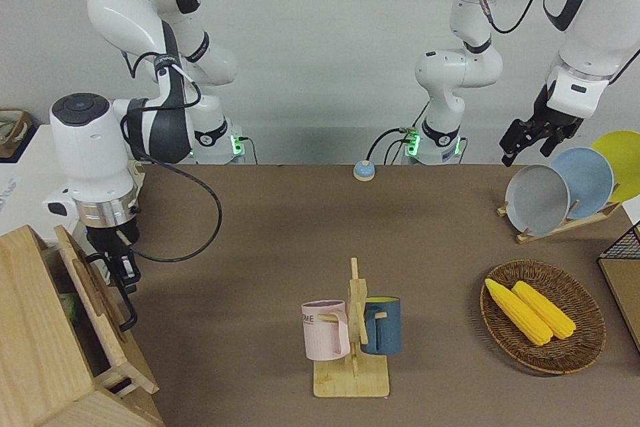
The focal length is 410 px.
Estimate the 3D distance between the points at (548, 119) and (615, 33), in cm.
15.7
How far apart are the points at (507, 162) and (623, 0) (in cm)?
30.4
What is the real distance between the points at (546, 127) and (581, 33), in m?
0.170
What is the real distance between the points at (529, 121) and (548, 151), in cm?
11.8
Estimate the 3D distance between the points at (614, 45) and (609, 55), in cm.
1.7
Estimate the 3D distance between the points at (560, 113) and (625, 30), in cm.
14.7
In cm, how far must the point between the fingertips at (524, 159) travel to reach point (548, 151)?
4.8
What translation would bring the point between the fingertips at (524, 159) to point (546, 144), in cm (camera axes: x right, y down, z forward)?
4.0, -2.7, -0.6
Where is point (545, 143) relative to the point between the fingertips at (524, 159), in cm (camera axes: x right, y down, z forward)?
3.9, -3.0, -0.5
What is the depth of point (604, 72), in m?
0.594
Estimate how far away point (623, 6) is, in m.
0.523
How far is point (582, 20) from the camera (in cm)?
57.1
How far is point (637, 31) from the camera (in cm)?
54.3
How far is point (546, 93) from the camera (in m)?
0.668
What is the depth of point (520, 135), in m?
0.707
